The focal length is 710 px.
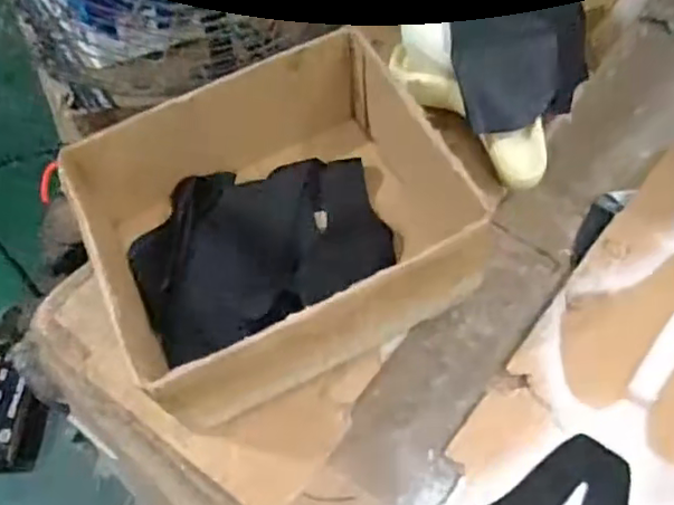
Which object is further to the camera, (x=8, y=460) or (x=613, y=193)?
(x=8, y=460)

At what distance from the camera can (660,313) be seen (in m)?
0.714

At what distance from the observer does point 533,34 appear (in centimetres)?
74.1

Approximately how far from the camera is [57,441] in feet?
4.867

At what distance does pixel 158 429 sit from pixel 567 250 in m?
0.457

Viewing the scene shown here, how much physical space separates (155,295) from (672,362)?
51.2cm

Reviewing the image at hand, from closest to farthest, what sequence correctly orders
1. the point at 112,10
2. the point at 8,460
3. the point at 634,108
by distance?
the point at 634,108
the point at 112,10
the point at 8,460

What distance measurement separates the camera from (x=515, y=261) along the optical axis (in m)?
0.752

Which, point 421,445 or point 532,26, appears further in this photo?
point 532,26

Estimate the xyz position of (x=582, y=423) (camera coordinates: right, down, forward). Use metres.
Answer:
(0.229, 0.160, 0.656)

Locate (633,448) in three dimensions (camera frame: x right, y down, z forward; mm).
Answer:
(276, 183, 657)

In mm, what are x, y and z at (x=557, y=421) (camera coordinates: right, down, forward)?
(204, 157, 655)

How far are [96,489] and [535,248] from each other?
1091mm

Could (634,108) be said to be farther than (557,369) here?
Yes

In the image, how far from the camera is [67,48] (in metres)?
1.379

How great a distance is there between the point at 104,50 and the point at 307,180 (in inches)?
29.59

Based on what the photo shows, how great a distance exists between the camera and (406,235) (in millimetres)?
746

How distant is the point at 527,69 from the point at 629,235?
207 millimetres

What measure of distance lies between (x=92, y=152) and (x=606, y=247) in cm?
53.0

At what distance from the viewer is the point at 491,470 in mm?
631

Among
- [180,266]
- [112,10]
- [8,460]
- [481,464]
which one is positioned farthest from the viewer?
[8,460]

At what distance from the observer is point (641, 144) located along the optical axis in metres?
0.808

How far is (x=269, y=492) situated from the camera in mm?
640
